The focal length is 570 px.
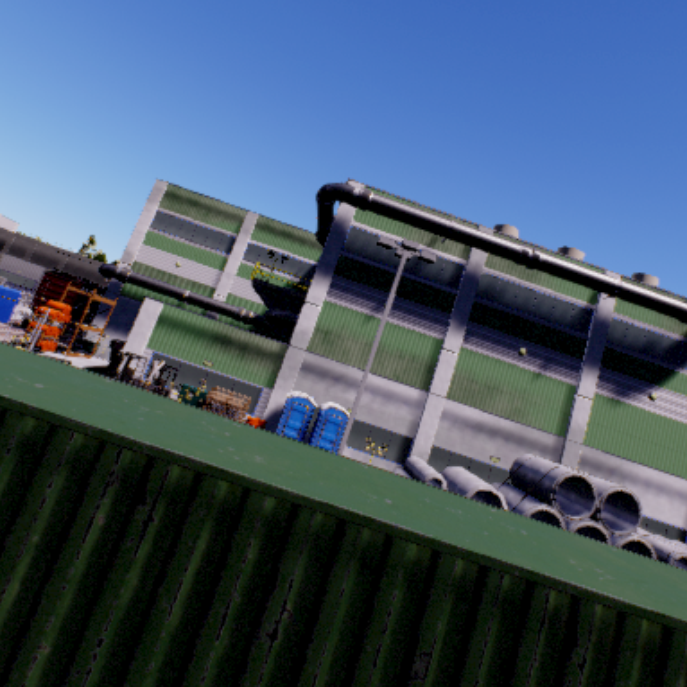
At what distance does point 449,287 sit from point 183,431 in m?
29.6

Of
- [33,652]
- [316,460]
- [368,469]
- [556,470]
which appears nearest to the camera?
[33,652]

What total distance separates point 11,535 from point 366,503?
173 cm

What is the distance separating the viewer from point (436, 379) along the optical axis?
104ft

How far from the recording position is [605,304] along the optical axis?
32.5m

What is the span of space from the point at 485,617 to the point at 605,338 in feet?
107

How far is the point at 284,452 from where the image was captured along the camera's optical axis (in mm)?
4254

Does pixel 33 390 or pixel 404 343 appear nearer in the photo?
pixel 33 390

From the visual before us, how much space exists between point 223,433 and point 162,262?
4609cm

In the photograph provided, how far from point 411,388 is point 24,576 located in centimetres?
2943

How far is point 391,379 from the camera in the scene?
104 feet

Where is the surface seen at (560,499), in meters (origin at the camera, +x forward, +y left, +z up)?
(28.42, -10.49, -7.32)

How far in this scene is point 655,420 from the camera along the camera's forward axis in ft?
106

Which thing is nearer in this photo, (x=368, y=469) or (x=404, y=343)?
(x=368, y=469)

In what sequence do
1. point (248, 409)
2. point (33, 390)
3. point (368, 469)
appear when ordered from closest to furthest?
point (33, 390), point (368, 469), point (248, 409)

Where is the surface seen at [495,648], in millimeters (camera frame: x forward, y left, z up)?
(3052, -763, -1471)

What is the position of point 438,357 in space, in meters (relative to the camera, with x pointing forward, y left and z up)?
(31.92, -5.32, -0.67)

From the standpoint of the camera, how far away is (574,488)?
90.4ft

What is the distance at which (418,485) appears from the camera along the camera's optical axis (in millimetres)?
4956

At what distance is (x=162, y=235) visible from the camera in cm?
4764

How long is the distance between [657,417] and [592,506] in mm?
10242

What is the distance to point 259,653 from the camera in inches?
117

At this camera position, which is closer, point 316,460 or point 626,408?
point 316,460
